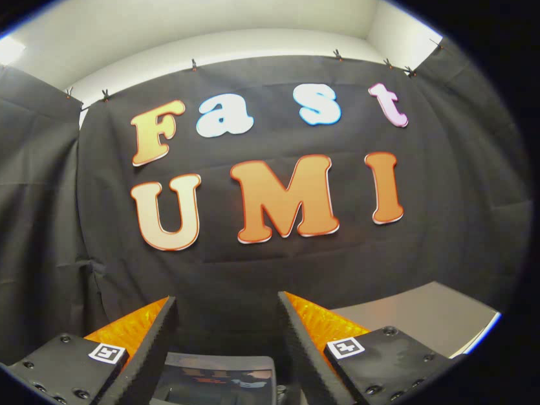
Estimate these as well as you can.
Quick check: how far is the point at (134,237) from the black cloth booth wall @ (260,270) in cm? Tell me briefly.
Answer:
As the crow flies, the point at (134,237) to the black cloth booth wall @ (260,270) is 52cm.
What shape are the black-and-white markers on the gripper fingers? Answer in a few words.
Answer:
Square, seen at an angle
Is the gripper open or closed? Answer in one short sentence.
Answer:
The gripper is open.
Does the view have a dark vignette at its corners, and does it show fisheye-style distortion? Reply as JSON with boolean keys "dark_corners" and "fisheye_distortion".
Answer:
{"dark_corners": true, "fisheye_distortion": true}
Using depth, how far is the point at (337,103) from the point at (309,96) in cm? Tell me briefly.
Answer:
As the crow flies, the point at (337,103) to the point at (309,96) is 13cm.
